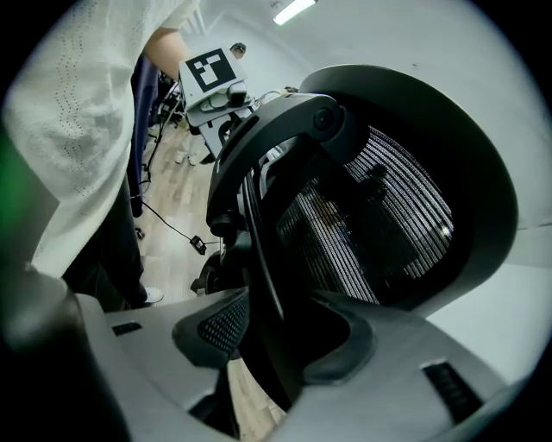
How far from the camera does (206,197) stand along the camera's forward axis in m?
1.474

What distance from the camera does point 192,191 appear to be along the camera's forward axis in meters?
1.390

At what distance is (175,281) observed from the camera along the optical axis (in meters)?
0.757

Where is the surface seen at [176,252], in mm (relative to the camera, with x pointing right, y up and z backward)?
(-811, -254, -889)

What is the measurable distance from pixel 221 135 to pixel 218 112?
3.3 centimetres

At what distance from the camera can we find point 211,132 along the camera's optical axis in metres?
0.156

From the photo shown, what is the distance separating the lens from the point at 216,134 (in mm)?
160

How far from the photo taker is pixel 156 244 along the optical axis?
32.11 inches

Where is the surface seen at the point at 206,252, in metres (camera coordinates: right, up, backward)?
(-0.625, -0.281, -1.066)

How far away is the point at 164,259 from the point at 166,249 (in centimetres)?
9.2

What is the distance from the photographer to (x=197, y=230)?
114.3cm

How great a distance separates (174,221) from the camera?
1038 millimetres

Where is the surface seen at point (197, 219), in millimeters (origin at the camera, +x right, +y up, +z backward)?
(-809, 15, -1208)

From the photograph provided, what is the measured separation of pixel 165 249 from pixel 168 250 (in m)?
0.033

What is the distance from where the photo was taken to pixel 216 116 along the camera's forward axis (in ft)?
0.480
